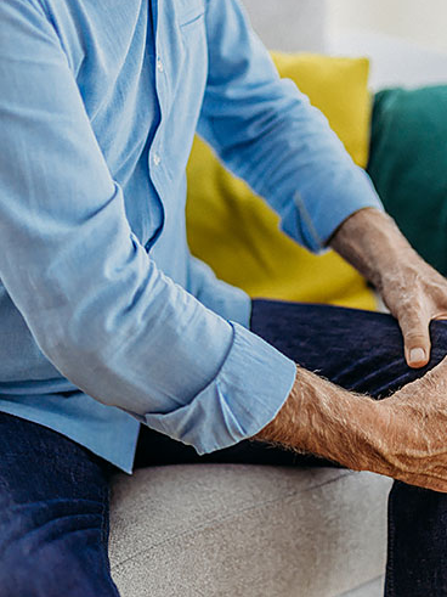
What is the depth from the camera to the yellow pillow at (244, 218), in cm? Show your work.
Edges: (278, 51), (278, 300)
Actual size parallel to the image plane ≈ 37.2 cm
Size in the image = 300 - 51 = 249 px
Focal length ≈ 960 px
Depth = focal length · actual size / size in the image = 960 · 37.2 / 249 = 143.4 cm
